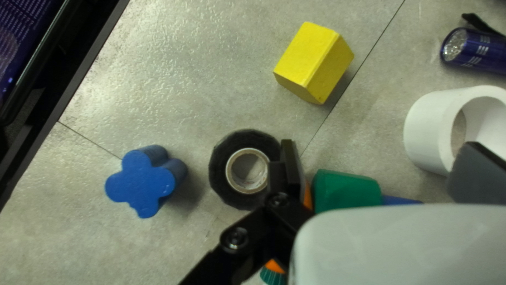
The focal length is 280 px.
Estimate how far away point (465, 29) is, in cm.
20.2
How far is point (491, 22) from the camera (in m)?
0.22
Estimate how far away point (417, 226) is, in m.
0.07
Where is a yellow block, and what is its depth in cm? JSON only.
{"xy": [311, 61], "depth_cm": 18.0}
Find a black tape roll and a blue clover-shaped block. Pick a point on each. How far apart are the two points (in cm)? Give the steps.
Black tape roll: pixel (220, 172), depth ≈ 19.0 cm
Blue clover-shaped block: pixel (140, 182), depth ≈ 17.7 cm
Difference across the image ≈ 4.9 cm
Depth difference = 19.0 - 17.7 = 1.3 cm
Distance = sqrt(difference across the image^2 + depth difference^2) = sqrt(4.9^2 + 1.3^2) = 5.1 cm
